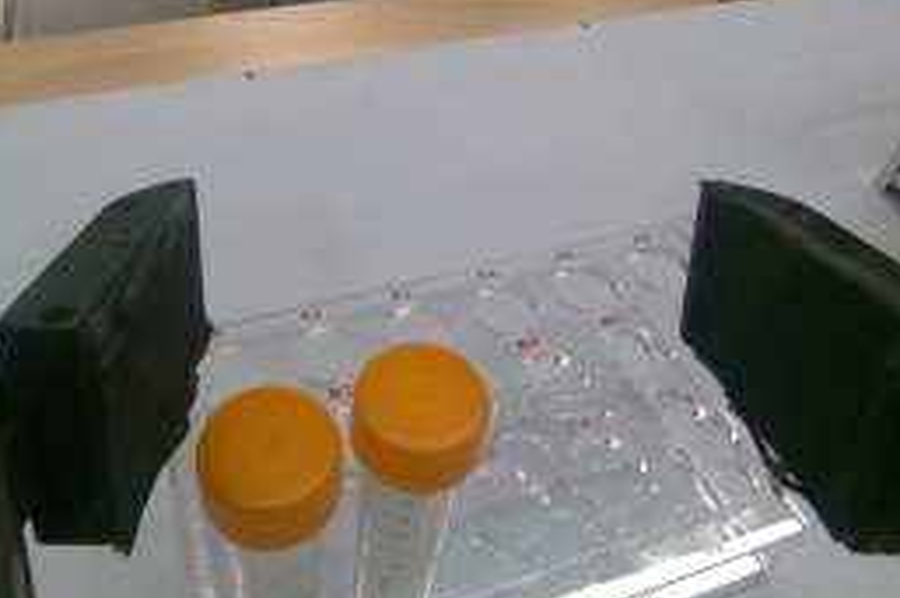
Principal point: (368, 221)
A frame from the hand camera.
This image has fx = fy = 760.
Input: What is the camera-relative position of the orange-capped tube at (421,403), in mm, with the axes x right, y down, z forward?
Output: (8, 27, 114)
